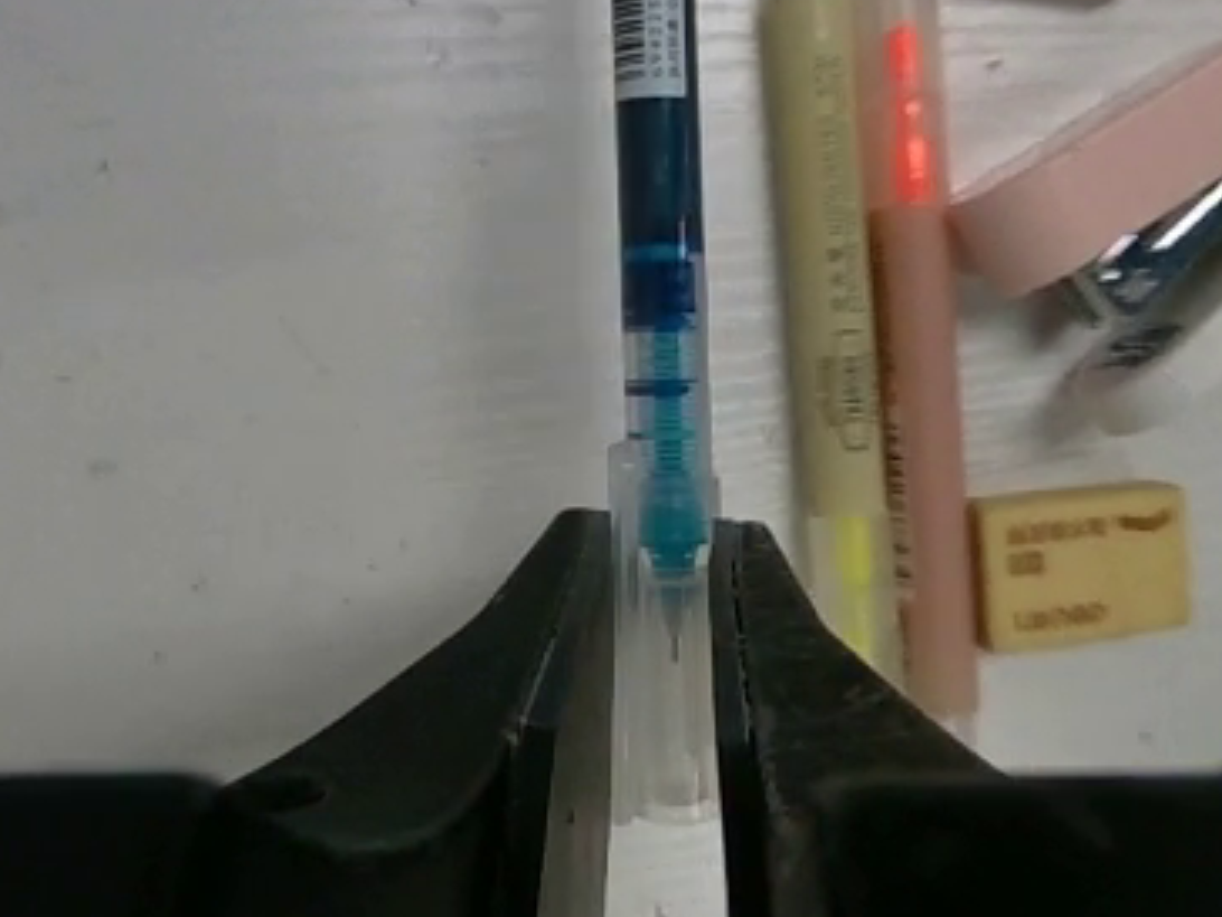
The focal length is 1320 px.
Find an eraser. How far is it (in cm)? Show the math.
Position in the image: (1079, 565)
Edge pixels: (1074, 487), (1089, 644)
Apparent span = sqrt((1089 - 1074)^2 + (644 - 487)^2) = 158 px
Real span: about 2.3 cm
Depth = focal length * real span / apparent span = 1320 * 2.3 / 158 = 19.2 cm
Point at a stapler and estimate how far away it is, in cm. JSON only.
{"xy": [1196, 233], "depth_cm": 18.5}
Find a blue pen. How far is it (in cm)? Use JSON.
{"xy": [649, 82], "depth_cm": 14.1}
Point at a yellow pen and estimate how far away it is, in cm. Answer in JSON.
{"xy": [810, 320], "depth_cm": 18.8}
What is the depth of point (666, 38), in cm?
14.2
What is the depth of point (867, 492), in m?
0.190
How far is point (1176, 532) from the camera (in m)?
0.196
